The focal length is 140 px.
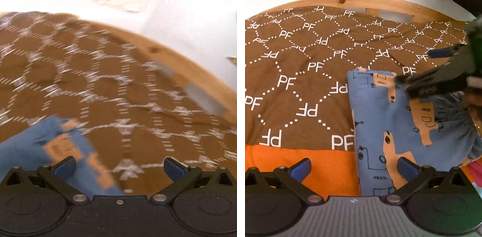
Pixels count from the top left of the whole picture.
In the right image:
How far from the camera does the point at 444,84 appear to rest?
0.433 feet

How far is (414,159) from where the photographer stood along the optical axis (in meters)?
0.16

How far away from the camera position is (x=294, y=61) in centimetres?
22.3

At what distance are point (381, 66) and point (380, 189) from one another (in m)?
0.24

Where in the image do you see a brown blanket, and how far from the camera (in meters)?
[280, 82], 0.195 meters

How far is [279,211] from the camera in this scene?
4.1 centimetres

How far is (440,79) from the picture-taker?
135 millimetres

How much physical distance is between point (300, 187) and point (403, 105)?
17.6cm

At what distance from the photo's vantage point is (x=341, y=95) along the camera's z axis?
0.22 m

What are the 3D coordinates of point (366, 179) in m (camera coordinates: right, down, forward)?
(0.004, 0.066, 0.138)

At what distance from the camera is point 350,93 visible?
0.20m

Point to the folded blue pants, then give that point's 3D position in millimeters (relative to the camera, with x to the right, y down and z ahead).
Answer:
[404, 124], at (57, 8, 184)

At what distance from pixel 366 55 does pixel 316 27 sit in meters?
0.17

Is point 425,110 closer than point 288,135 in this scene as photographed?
No

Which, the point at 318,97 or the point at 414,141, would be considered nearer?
the point at 414,141

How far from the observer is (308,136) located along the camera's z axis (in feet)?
0.56

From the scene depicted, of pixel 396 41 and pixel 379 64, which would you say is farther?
pixel 396 41

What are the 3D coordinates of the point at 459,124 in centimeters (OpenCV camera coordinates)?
(15.3, 0.7, 17.8)

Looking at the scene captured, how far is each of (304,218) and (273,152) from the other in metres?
0.14
